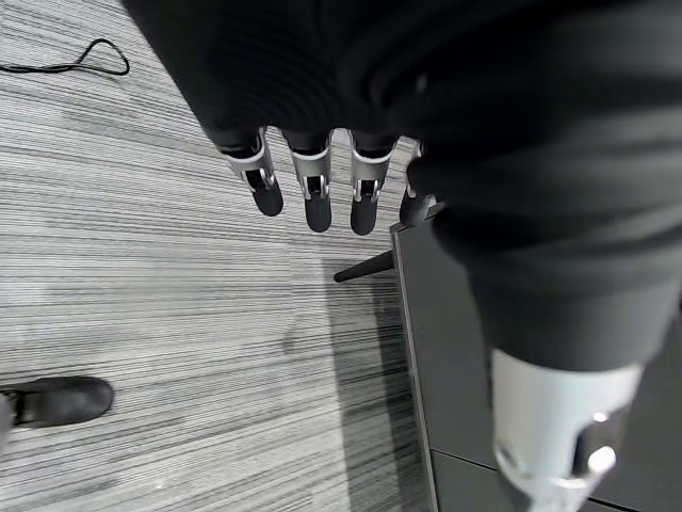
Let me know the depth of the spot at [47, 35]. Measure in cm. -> 53.7 cm
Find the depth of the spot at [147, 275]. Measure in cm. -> 55.3 cm
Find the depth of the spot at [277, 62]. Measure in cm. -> 6.8 cm
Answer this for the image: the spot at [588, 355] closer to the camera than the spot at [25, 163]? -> yes
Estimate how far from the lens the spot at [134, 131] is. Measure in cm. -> 58.7 cm
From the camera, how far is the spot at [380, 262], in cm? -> 64.2 cm
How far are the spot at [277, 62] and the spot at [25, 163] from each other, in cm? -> 64.7 cm
